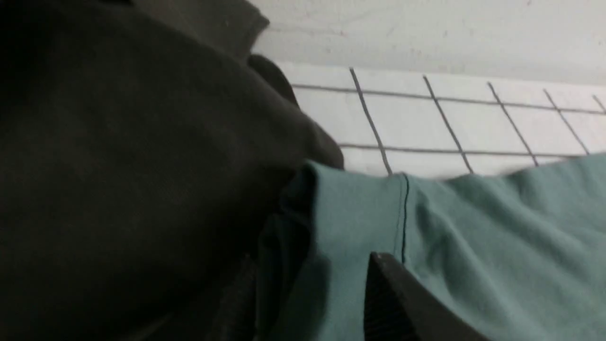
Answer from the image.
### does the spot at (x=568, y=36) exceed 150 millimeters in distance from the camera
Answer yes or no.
yes

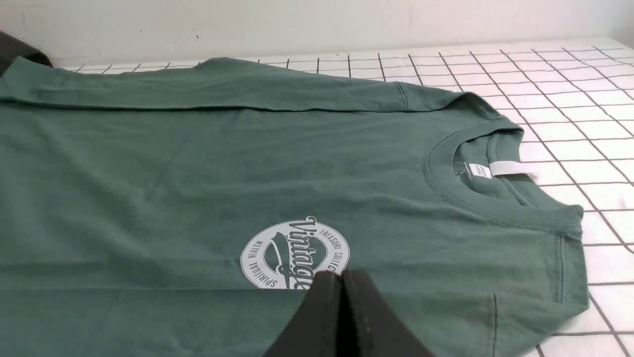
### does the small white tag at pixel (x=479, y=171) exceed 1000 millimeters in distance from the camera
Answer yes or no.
no

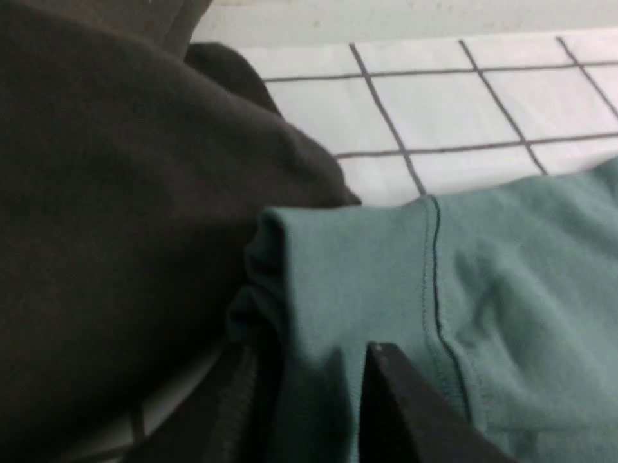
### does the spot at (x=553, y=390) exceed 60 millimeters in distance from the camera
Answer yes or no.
yes

